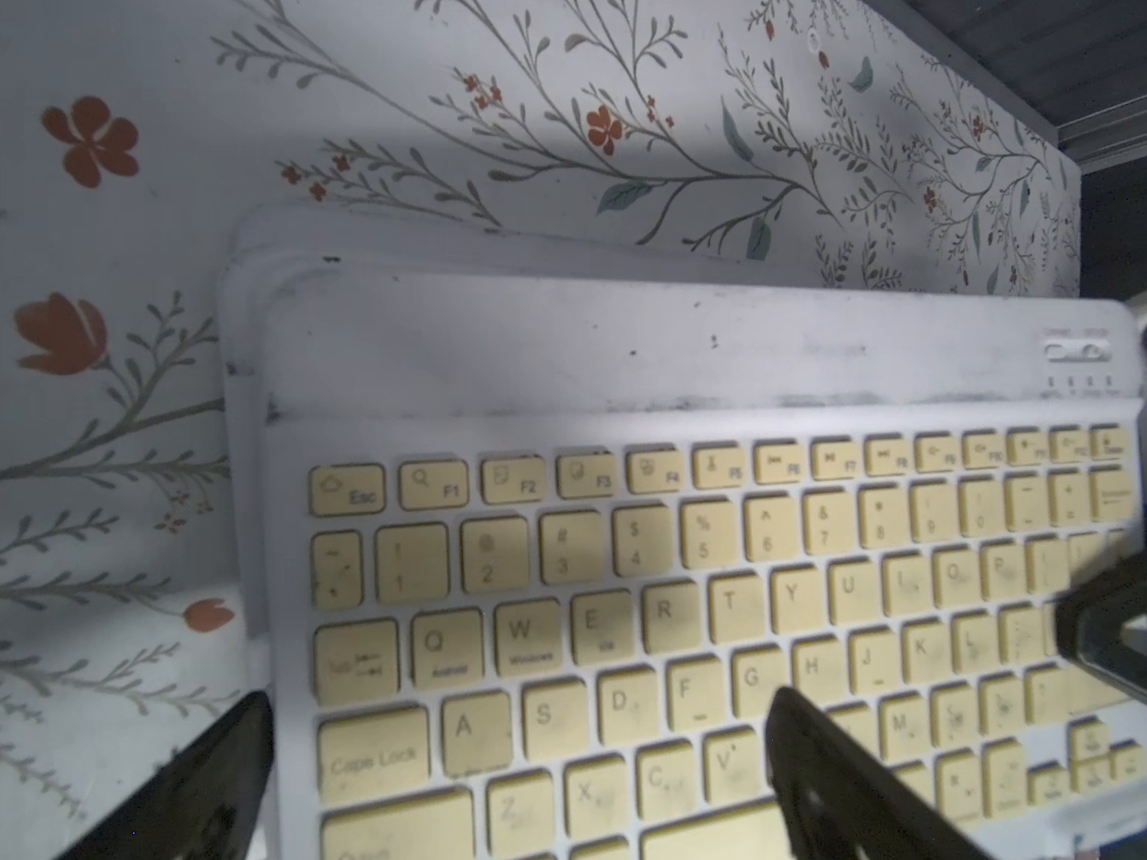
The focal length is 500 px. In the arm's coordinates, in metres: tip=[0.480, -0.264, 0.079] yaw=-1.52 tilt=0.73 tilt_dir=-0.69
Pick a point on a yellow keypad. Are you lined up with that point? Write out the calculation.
Yellow keypad: at (692, 589)
Spot straight below the gripper: (492, 691)
Error right in the image: about 0.044 m
Error up in the image: about 0.018 m
Image right, in the arm's axes = (cos(yaw), sin(yaw)) = (cos(-1.52), sin(-1.52)) = (0.051, -0.999)
Image up, in the arm's axes = (-sin(yaw), cos(yaw)) = (0.999, 0.051)
Move = error right * image right + error up * image up = 0.044 * (0.051, -0.999) + 0.018 * (0.999, 0.051) = (0.020, -0.043) m
New position = tip + move = (0.480, -0.264) + (0.020, -0.043) = (0.500, -0.307) m
Length of the move = sqrt(0.020^2 + (-0.043)^2) = 0.047 m
Lined up (within 0.02 m)? 0.047 >= 0.02, so no
